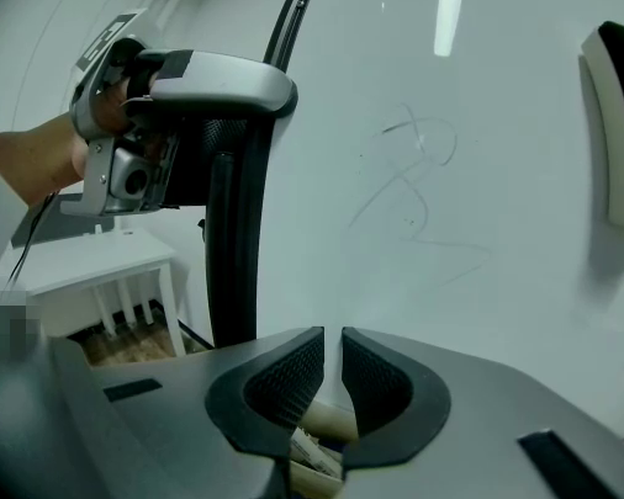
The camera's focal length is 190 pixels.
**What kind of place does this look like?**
An indoor room with white furniture

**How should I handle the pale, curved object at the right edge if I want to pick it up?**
Grip it firmly by its sides

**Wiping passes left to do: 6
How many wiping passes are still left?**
There are 6 wiping passes left.

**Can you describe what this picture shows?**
A gripper with dark textured fingers faces a whiteboard with faint marker scribbles, while a person's hand holds another gripper-like device at the left.

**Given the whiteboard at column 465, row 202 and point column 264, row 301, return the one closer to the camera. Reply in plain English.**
The whiteboard at column 465, row 202, I think.

